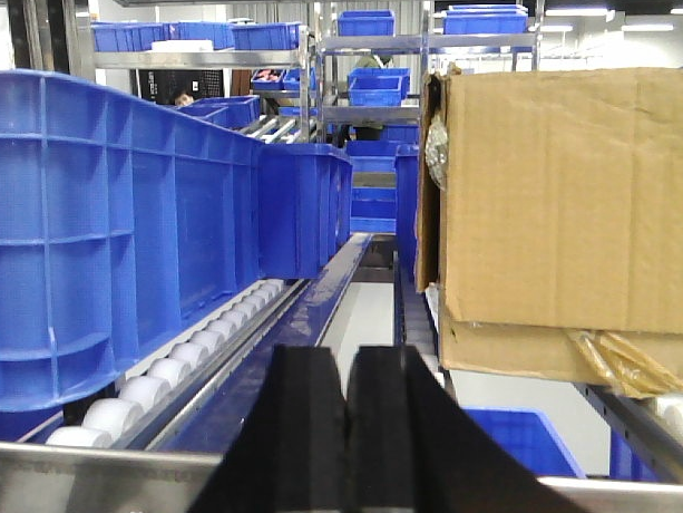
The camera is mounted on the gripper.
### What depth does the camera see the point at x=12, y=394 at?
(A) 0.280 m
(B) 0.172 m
A

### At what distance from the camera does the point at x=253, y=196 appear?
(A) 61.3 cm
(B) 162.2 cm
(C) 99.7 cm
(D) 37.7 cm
A

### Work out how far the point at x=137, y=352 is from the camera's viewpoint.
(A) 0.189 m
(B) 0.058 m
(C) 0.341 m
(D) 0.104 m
C

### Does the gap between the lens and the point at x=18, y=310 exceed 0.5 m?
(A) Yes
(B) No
B

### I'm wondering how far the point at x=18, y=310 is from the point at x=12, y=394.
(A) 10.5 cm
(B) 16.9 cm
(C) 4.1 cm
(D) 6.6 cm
C

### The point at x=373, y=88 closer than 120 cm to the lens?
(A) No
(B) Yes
A

